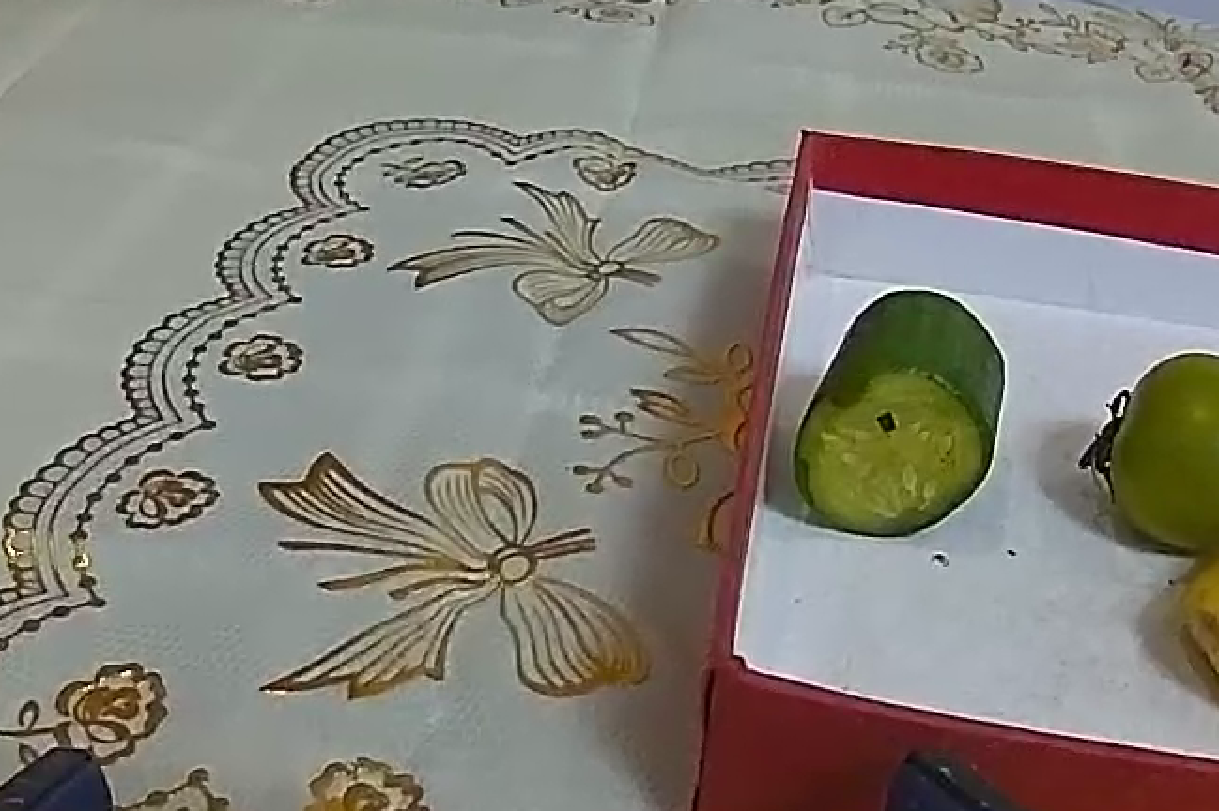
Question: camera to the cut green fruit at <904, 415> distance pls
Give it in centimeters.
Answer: 22.6 centimeters

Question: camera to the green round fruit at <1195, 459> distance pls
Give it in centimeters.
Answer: 21.9 centimeters

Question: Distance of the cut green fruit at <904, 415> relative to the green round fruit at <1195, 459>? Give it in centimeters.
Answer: 5.2 centimeters

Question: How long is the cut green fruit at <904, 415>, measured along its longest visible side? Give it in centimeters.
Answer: 4.5 centimeters

